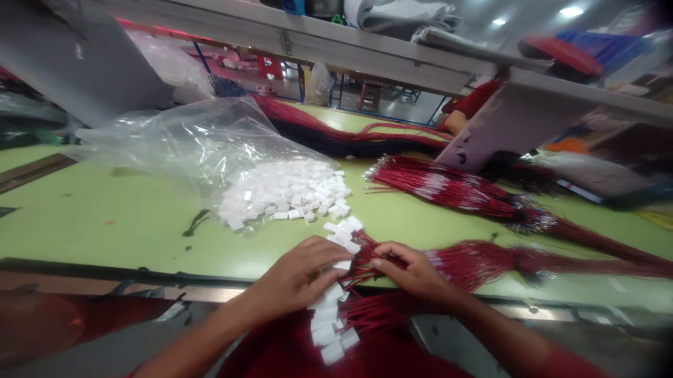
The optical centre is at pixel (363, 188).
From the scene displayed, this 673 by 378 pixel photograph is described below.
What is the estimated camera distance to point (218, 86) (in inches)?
28.01

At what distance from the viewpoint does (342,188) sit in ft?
1.431

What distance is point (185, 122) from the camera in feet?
0.997

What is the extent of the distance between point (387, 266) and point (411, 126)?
0.863 metres

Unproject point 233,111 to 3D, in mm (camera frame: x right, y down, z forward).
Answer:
(-297, -234, 380)

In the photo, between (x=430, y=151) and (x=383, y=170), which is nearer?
(x=383, y=170)

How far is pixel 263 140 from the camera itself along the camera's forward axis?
398 millimetres

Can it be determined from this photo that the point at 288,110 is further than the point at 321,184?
Yes

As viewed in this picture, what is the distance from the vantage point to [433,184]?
1.427ft

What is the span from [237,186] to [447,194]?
51.3 centimetres

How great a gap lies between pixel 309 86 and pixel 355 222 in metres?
2.164

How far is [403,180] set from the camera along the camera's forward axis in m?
0.476

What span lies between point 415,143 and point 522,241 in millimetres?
542

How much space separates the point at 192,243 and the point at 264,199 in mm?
149

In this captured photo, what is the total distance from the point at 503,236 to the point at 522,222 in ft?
0.220

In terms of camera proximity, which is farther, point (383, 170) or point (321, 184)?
point (383, 170)

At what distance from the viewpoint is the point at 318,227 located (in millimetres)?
363

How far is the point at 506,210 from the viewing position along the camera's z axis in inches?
16.23

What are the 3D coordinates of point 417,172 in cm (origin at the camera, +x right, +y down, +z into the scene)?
(16.7, -6.7, 51.9)

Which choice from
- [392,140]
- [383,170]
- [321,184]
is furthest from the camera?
[392,140]

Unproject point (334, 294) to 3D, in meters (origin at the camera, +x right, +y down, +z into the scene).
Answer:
(-0.042, 0.198, 0.236)

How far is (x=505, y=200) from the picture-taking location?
0.506 metres

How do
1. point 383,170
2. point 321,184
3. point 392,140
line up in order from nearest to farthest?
point 321,184 → point 383,170 → point 392,140
